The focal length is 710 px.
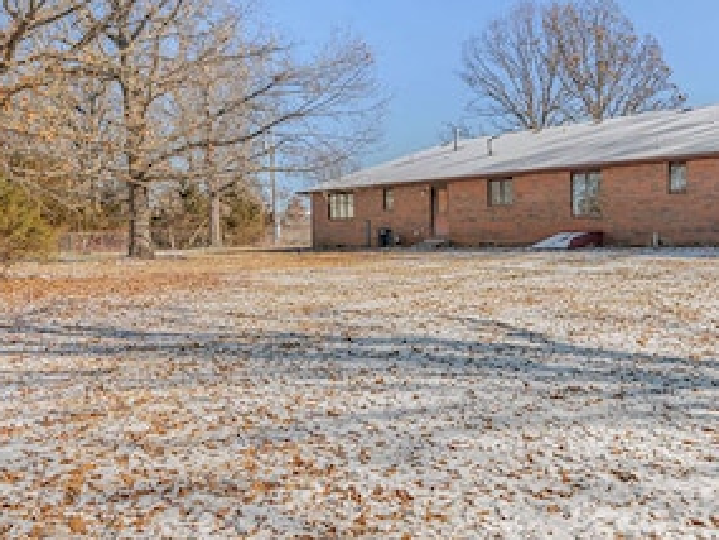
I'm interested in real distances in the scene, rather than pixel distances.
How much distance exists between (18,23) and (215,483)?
1179cm

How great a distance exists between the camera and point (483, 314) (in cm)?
878

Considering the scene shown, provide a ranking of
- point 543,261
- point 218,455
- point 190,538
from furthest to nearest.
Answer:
point 543,261, point 218,455, point 190,538

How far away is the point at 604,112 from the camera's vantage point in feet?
118

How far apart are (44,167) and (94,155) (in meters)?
1.71

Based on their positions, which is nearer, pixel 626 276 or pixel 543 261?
pixel 626 276

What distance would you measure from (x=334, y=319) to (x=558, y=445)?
475 centimetres

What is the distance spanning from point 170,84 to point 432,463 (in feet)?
49.4

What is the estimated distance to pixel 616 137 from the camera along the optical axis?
910 inches

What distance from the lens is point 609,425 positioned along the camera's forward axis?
4568 mm

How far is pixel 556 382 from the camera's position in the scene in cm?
565

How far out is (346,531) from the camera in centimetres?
315

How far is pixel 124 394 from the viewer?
210 inches

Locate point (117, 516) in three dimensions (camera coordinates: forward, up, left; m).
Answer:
(3.27, -1.10, 1.08)

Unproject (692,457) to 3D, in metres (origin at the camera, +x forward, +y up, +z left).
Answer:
(4.02, -1.05, -1.87)

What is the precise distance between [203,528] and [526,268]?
1216 cm

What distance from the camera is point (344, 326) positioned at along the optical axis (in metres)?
8.14

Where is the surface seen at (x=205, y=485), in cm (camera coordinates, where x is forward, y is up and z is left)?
(363, -107, 76)

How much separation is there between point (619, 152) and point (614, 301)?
12675 millimetres

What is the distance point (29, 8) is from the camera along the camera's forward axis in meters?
12.8

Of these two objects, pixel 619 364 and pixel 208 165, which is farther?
pixel 208 165

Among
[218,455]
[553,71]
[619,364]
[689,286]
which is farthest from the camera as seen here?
[553,71]

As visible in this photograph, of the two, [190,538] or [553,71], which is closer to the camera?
[190,538]
